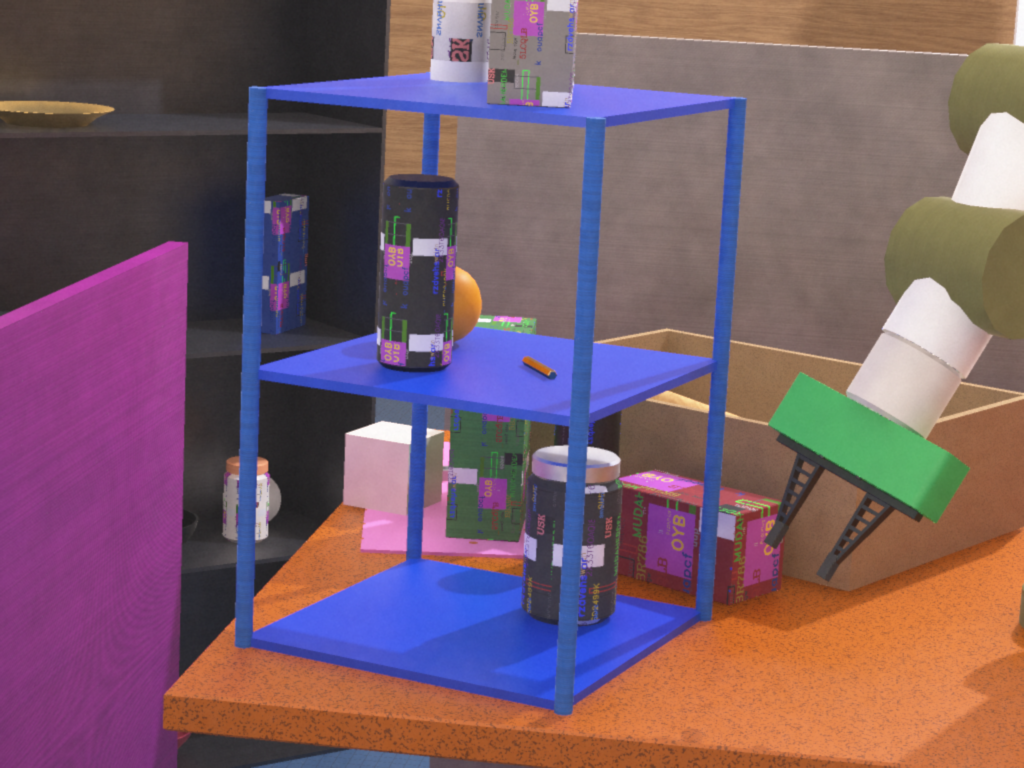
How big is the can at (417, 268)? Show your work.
True span ~ 13.8 cm
Edge pixels: (414, 372), (421, 174)
Span in the image = sqrt((421 - 414)**2 + (372 - 174)**2) = 198 px
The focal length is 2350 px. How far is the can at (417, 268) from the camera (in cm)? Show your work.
Distance = focal length * true span / span in the image = 2350 * 13.8 / 198 = 163.8 cm
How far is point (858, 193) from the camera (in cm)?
253.5
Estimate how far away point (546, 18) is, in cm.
153.4
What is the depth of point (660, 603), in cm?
179.7
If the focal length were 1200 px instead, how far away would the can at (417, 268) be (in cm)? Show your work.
Distance = focal length * true span / span in the image = 1200 * 13.8 / 198 = 83.6 cm
